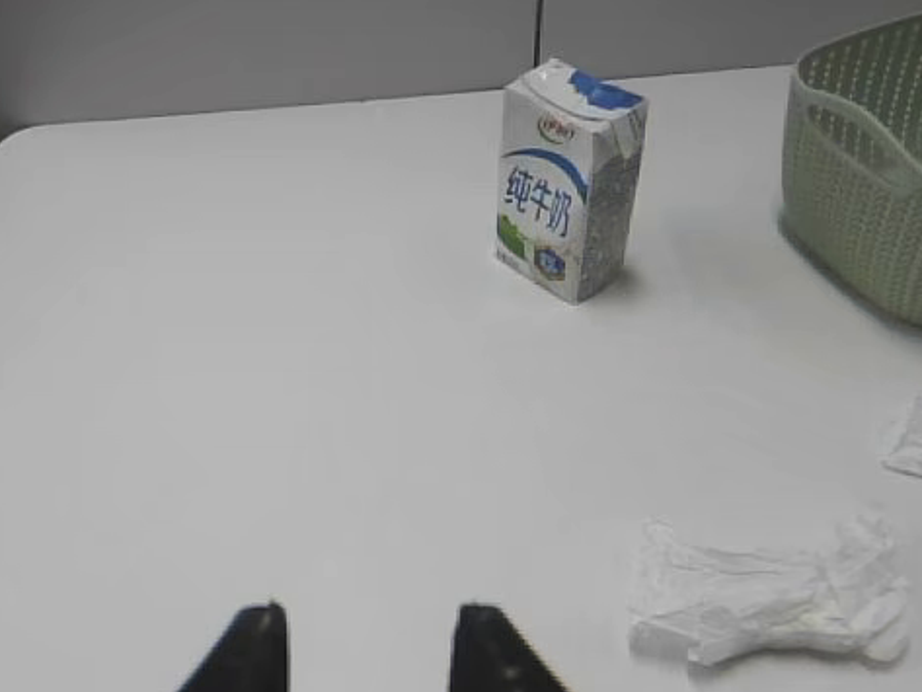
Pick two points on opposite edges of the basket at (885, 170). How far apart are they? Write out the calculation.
True size ≈ 15.1 cm
Edge pixels: (875, 26), (875, 308)
Size in the image = 308 − 26 = 282 px
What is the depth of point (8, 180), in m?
0.66
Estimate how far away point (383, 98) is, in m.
0.69
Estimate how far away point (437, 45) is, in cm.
65.5
